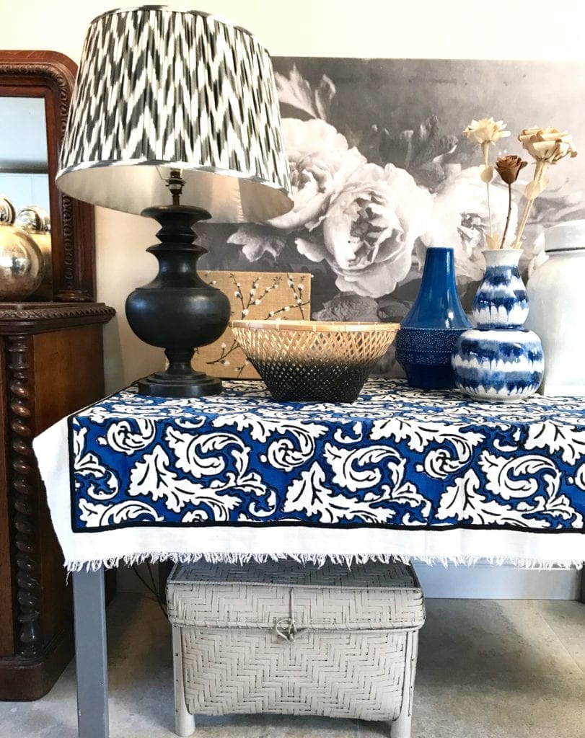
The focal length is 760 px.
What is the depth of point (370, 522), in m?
1.41
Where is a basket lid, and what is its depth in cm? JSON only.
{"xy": [296, 595], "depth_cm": 152.4}
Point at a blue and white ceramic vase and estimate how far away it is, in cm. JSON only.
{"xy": [498, 337], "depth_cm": 157.9}
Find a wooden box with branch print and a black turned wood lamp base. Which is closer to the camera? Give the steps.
Wooden box with branch print: at (254, 306), depth ≈ 195.4 cm
Black turned wood lamp base: at (177, 307), depth ≈ 157.5 cm
Compare the depths: 157.5 < 195.4
Answer: black turned wood lamp base
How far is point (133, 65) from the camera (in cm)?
143.4
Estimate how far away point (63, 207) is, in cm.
192.4
